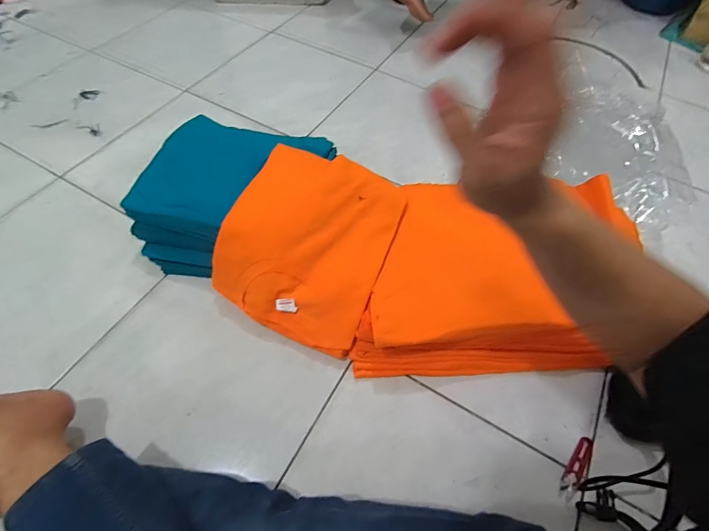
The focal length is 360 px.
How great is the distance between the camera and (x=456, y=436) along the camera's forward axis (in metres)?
0.569

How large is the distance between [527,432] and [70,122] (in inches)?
49.41

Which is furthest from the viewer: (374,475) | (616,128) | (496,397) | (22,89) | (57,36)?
(57,36)

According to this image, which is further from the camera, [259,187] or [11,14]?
[11,14]

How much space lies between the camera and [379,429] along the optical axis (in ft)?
1.865

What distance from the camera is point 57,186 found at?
2.655ft

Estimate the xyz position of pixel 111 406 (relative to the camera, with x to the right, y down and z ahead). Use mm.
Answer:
(-385, 224, 566)

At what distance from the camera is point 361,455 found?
0.550 meters

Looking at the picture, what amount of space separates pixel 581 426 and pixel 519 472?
0.451 feet

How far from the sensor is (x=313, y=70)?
101.9cm

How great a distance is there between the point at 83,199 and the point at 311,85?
635mm

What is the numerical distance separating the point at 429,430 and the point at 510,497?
14.0cm

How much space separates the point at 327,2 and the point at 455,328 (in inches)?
51.32

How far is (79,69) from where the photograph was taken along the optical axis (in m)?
1.061

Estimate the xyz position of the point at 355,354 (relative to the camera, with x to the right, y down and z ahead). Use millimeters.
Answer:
(2, 151, 605)

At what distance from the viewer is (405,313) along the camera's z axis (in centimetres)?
57.2

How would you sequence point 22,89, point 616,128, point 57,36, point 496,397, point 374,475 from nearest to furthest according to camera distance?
point 374,475, point 496,397, point 616,128, point 22,89, point 57,36

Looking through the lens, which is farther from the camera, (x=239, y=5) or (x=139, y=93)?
(x=239, y=5)

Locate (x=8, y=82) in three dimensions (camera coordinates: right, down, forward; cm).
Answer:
(-98.4, -52.1, 101.6)

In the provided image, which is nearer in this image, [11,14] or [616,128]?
[616,128]

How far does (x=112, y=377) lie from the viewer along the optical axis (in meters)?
0.593

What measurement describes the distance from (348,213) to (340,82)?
56.0cm

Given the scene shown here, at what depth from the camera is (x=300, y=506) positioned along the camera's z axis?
16.55 inches
